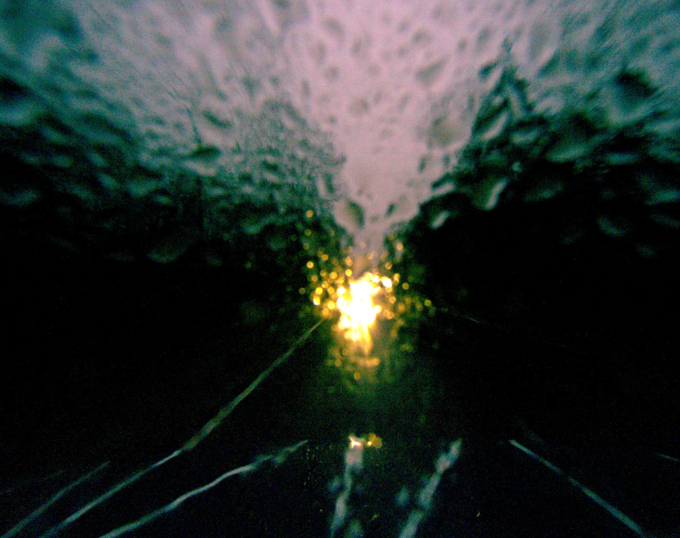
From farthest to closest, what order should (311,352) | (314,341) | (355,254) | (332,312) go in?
(355,254) → (332,312) → (314,341) → (311,352)

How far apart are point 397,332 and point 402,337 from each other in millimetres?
921

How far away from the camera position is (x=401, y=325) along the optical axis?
11.8m

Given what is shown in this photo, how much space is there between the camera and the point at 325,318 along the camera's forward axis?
598 inches

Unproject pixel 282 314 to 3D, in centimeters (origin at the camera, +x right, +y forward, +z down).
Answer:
(-376, 1987, 296)

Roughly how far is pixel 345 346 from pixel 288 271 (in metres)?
34.3

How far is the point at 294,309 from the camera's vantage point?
2297cm

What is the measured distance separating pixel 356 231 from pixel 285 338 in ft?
210

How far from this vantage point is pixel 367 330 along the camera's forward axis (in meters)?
10.6

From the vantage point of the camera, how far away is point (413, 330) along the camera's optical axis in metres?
10.4

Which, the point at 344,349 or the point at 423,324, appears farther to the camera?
the point at 423,324

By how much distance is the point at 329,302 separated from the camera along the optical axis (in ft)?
99.2

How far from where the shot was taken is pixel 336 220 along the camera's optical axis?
133 feet

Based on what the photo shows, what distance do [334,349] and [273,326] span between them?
244 inches

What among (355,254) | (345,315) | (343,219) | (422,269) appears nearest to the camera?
(345,315)

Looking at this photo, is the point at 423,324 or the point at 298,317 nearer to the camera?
the point at 423,324

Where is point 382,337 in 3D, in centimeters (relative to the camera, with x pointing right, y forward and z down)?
(133, 927, 213)

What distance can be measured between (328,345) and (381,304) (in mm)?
15989

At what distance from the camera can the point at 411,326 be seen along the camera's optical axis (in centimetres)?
1138

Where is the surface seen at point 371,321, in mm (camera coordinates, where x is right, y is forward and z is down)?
(1412, 13131, 2309)

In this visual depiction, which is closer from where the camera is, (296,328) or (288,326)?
(296,328)

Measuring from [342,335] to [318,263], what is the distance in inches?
1835

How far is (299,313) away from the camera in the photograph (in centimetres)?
1937
